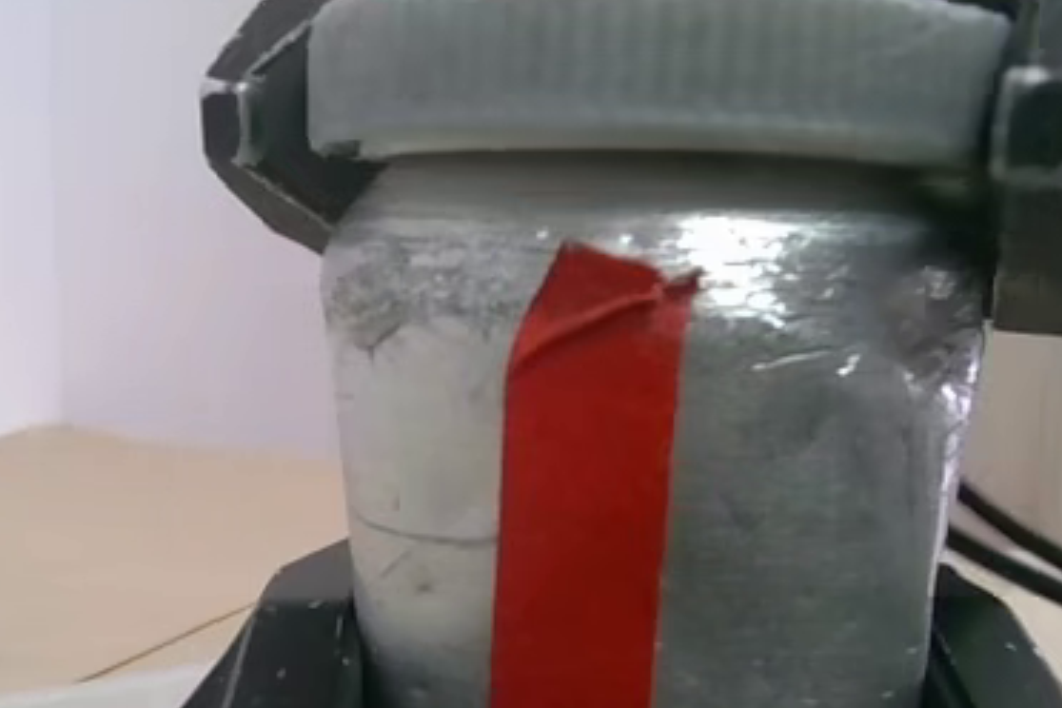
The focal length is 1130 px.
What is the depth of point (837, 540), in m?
0.064
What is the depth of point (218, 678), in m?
0.073
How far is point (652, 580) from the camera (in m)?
0.063
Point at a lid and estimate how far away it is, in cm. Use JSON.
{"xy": [532, 55], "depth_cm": 6.0}
